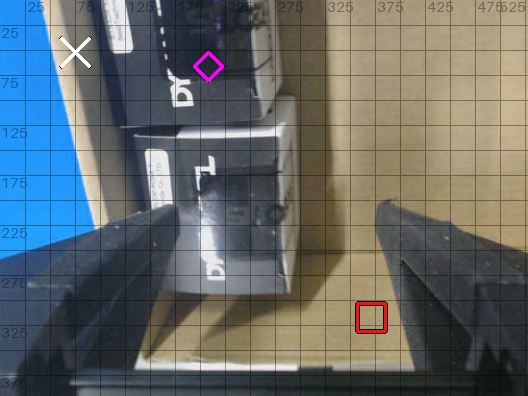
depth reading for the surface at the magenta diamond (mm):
157
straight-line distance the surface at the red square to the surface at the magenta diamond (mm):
107
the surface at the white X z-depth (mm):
148
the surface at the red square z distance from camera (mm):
197
